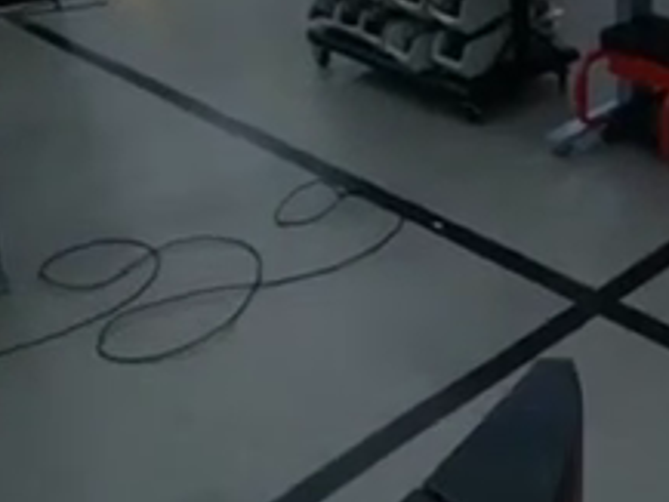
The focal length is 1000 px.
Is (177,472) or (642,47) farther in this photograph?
(642,47)

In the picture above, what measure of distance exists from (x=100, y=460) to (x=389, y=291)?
0.795 meters

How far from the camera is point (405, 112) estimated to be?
3552mm

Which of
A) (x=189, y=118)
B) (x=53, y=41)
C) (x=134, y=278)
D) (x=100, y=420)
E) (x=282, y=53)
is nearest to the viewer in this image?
(x=100, y=420)

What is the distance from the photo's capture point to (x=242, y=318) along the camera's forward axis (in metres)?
2.585

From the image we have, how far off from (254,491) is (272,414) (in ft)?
0.771

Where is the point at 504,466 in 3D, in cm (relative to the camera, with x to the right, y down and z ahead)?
(1.3, 1.7, 7.7)

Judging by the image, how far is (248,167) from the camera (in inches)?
131.51

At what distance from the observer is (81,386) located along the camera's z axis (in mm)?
2453

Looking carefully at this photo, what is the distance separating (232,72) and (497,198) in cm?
153.2

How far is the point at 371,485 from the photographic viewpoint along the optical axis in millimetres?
2002

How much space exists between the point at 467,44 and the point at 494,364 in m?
1.512

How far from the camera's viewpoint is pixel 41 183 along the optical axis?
134.98 inches

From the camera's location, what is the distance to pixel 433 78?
3532 mm

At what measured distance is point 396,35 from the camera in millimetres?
3645

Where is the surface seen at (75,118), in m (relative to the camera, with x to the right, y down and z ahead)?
(-0.914, -0.484, 3.888)

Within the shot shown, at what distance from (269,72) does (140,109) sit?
0.510 metres

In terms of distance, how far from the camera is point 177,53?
4348 mm

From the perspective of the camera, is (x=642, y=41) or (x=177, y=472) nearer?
(x=177, y=472)

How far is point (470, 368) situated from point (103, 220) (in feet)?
4.499

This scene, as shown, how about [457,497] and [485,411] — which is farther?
[485,411]

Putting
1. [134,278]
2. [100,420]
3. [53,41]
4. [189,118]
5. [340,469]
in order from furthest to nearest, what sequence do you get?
[53,41]
[189,118]
[134,278]
[100,420]
[340,469]

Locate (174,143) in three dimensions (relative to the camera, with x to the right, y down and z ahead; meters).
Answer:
(-0.525, -0.369, 3.585)
